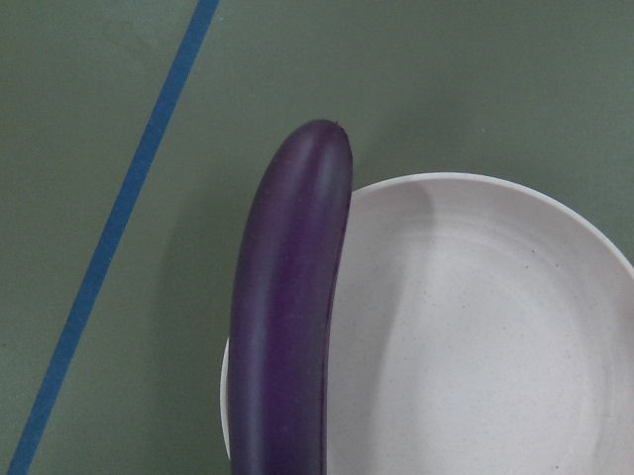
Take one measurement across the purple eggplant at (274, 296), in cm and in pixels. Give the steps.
Actual span ≈ 3.8 cm
Endpoints: (233, 293), (332, 302)
Apparent span = √((332 - 233)² + (302 - 293)²) = 99 px
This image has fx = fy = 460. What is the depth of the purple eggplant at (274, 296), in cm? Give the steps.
Depth = focal length · actual span / apparent span = 460 · 3.8 / 99 = 17.7 cm
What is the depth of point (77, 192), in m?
0.242
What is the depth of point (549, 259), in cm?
21.9
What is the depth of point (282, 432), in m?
0.167
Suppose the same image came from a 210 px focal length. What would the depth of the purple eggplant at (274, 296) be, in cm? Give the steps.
Depth = focal length · actual span / apparent span = 210 · 3.8 / 99 = 8.1 cm
